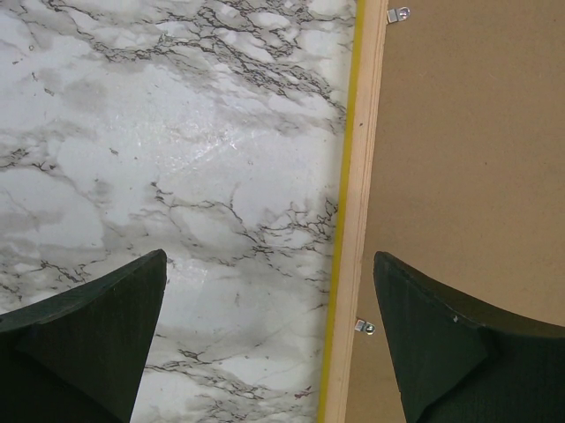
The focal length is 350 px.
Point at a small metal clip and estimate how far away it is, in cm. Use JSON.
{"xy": [395, 15], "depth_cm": 22.2}
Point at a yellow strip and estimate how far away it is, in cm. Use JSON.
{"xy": [356, 56], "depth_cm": 22.5}
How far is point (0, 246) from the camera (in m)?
0.229
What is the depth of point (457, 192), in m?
0.238
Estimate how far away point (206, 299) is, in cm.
24.3
